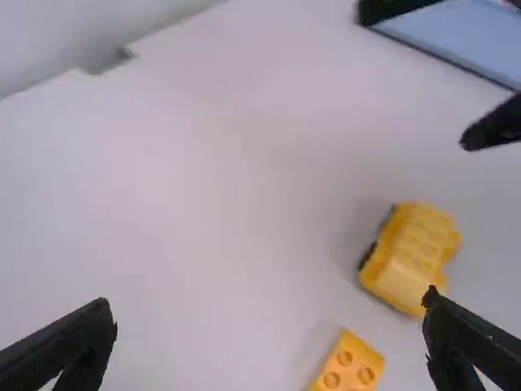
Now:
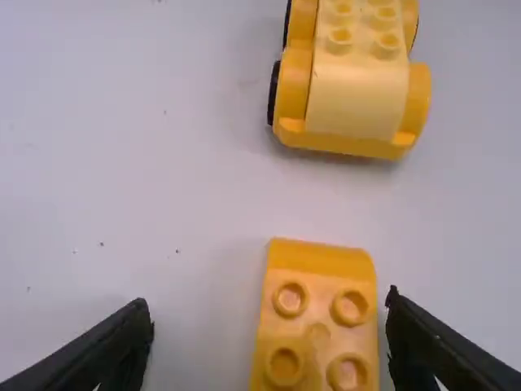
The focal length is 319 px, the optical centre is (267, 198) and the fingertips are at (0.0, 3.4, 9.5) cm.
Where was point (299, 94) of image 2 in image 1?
[376, 265]
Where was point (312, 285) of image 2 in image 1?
[355, 357]
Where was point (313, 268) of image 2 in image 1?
[359, 351]
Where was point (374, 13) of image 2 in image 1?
[427, 247]
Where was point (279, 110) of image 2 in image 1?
[365, 271]
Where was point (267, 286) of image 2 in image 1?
[337, 348]
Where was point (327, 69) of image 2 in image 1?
[396, 265]
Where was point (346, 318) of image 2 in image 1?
[364, 377]
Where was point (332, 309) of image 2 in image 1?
[360, 371]
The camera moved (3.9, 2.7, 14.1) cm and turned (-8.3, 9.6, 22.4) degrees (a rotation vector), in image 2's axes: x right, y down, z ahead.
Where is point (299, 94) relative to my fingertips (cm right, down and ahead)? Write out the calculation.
Match in image 1: (376, 265)
Lens distortion: small
Without the rotation = (376, 265) rotated by (8.3, -9.6, -22.4) degrees = (327, 183)
Shift in y = 183 − 94 = 89 px
Pixels from centre = 183 − 198 = -15 px
Depth = (focal length × move down − pixels from centre × move ahead) / shift = (319 × 2.7 − (-15) × 14.1) / 89 = (861.3 − (-211.5)) / 89 = 1072.8 / 89 = 12.1 cm
Right of the camera = (x − centre x) × depth / focal length = (299 − 267) × 12.1 / 319 = 1.2 cm
Down from the camera = (y − centre y) × depth / focal length = (94 − 198) × 12.1 / 319 = -3.9 cm
From the fingertips = (right, down, depth) − fingertips = (1.2, -3.9, 12.1) − (0.0, 3.4, 9.5) = (1.2, -7.3, 2.6) cm
Between the fingers? no
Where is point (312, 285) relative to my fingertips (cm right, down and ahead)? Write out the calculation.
Match in image 1: (355, 357)
Lens distortion: small, but the shift is too small to rely on once the turn is undone
Estimated depth ≈ 8.8 cm
Right of the camera = (x − centre x) × depth / focal length = (312 − 267) × 8.8 / 319 = 1.2 cm
Down from the camera = (y − centre y) × depth / focal length = (285 − 198) × 8.8 / 319 = 2.4 cm
From the fingertips = (right, down, depth) − fingertips = (1.2, 2.4, 8.8) − (0.0, 3.4, 9.5) = (1.2, -1.0, -0.7) cm
Between the fingers? maybe
